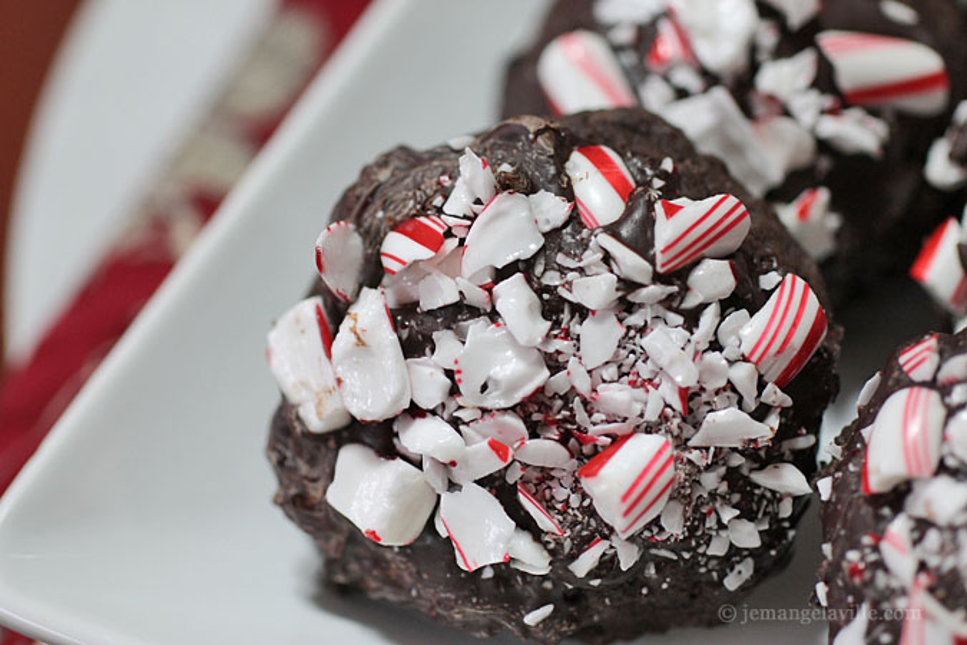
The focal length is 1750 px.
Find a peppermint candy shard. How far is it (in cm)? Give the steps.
Location: (307, 366)
Opposite edges: (292, 307), (324, 432)
Apparent size = sqrt((324 - 292)^2 + (432 - 307)^2) = 129 px
Real size: about 1.3 cm
Depth = focal length * real size / apparent size = 1750 * 1.3 / 129 = 17.6 cm
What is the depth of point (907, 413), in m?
0.158
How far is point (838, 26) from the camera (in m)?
0.201
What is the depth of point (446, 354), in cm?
16.9
